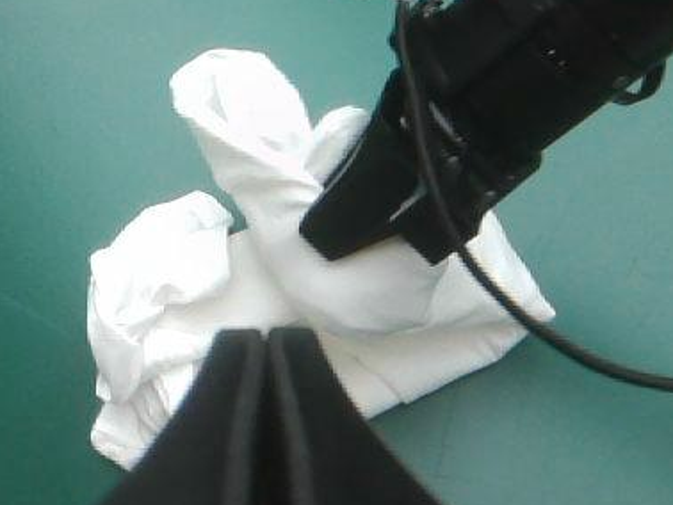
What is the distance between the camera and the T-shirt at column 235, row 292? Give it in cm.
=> Roughly 41.9 centimetres
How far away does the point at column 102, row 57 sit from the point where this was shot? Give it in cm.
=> Roughly 55.2 centimetres
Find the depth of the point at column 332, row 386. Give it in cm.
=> Roughly 10.0 centimetres
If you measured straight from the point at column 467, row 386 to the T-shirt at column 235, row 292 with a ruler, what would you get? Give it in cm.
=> Roughly 13.2 centimetres
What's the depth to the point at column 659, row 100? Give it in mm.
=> Roughly 523 millimetres
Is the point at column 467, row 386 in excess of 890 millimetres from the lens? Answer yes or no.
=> No
